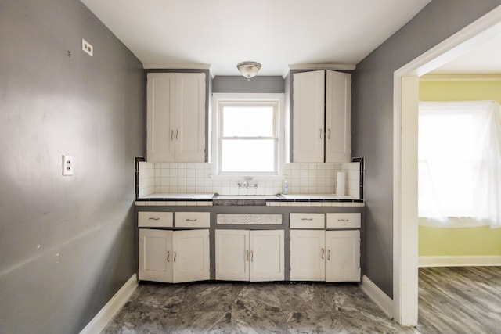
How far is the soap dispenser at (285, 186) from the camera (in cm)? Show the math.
Edge pixels: (285, 177), (285, 194)
Physical span ~ 23.0 cm
Span in the image = 194 - 177 = 17 px
Focal length ~ 250 px
Depth = focal length * physical span / span in the image = 250 * 23.0 / 17 = 338.2 cm
